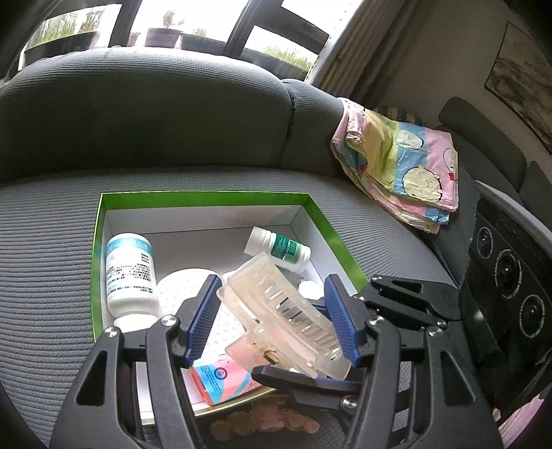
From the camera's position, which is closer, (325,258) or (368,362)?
(368,362)

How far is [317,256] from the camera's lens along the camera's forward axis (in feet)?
0.98

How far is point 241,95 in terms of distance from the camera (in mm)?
374

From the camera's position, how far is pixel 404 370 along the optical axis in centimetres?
22.3

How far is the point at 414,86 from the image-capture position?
0.86 metres

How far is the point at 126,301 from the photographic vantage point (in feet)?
0.42

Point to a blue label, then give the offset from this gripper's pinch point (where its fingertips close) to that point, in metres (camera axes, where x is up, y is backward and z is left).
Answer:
(129, 272), offset (-0.004, -0.012, 0.123)

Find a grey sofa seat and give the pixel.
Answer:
(48,225)

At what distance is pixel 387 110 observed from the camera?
0.84 meters

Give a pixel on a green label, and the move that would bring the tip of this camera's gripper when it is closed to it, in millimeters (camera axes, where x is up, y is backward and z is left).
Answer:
[279,249], offset (7, -123, -4)

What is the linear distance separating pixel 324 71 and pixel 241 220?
37.38 inches

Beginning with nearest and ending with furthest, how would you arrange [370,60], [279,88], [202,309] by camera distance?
[202,309] < [279,88] < [370,60]

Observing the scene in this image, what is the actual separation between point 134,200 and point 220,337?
15.9cm

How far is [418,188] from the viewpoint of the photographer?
62.5cm

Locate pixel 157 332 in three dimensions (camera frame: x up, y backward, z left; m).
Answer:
(-0.041, -0.063, 0.045)

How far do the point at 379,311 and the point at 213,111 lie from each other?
41.7 cm

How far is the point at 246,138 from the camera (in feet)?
1.41

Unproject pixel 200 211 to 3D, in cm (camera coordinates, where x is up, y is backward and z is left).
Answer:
(1.7, -24.0, 9.1)

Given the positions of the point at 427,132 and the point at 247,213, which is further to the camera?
the point at 427,132
